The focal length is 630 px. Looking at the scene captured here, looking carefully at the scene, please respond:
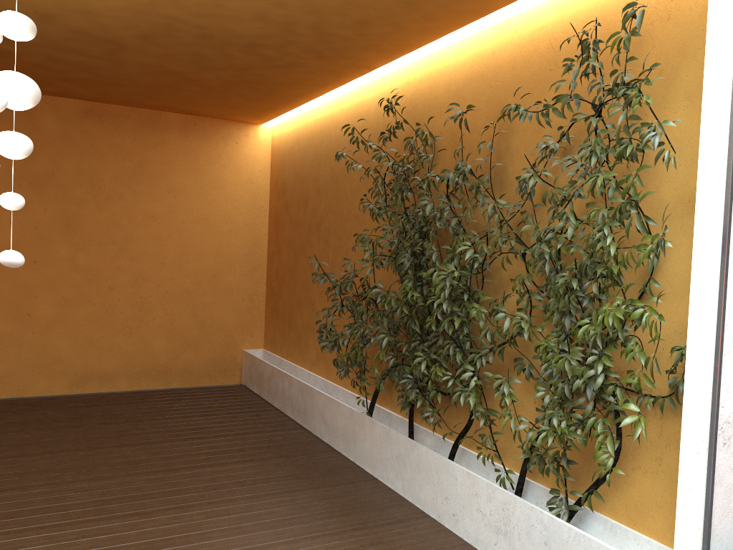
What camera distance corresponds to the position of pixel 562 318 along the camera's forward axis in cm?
302

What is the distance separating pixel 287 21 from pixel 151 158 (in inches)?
133

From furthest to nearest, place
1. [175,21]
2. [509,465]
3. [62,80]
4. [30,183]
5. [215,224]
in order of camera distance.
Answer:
[215,224]
[30,183]
[62,80]
[175,21]
[509,465]

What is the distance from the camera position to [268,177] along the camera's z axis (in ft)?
24.2

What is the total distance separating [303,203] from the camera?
6.47 meters

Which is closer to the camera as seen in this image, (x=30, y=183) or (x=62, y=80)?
(x=62, y=80)

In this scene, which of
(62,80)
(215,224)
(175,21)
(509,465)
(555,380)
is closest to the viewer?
(555,380)

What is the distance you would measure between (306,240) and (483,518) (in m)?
3.59

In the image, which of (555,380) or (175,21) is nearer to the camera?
(555,380)

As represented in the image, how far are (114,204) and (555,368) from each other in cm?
523

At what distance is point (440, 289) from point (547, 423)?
912 millimetres

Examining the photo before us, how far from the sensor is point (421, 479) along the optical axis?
156 inches

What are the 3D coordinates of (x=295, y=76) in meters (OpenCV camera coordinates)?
(-0.58, -1.62, 5.20)

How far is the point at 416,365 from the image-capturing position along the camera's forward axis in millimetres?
3724

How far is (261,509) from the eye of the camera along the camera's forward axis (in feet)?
12.6

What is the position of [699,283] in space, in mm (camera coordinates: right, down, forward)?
(1230, 30, 2343)

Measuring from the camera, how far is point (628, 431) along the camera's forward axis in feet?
9.53

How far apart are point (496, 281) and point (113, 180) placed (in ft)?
14.9

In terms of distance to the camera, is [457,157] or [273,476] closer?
[457,157]

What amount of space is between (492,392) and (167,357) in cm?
434

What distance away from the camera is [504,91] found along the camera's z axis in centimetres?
373

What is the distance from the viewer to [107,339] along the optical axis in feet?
21.9

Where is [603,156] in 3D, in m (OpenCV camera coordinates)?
(1.00, -0.50, 2.69)
